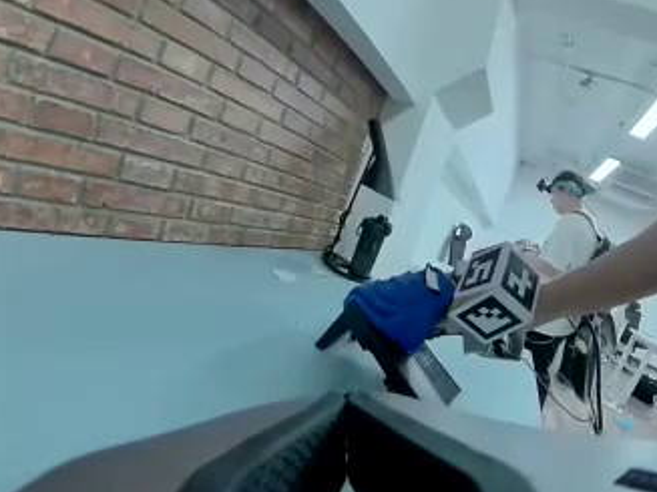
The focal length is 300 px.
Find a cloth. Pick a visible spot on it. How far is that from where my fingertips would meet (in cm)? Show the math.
Where the fingertips would meet: pixel (364, 378), depth ≈ 11.0 cm
Cloth: pixel (404, 306), depth ≈ 39.1 cm
Forward = object depth − fingertip depth = 39.1 − 11.0 = 28.1 cm
Right of the fingertips ≈ 7.3 cm
Down from the fingertips ≈ 3.6 cm
Straight-line distance = √(forward² + right² + down²) = √(28.1² + 7.3² + 3.6²) = 29.3 cm
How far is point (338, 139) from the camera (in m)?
1.019
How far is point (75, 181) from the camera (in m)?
0.438
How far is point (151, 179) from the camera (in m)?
0.561
